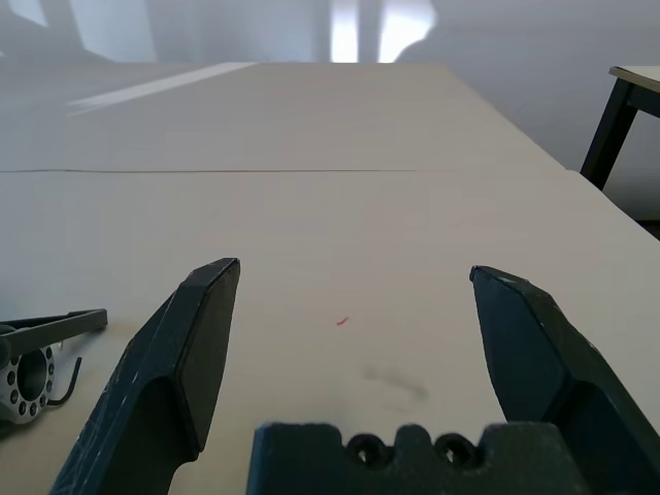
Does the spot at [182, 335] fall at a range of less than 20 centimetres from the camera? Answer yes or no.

yes

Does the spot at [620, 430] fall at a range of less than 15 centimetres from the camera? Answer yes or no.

yes

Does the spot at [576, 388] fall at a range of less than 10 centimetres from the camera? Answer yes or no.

yes

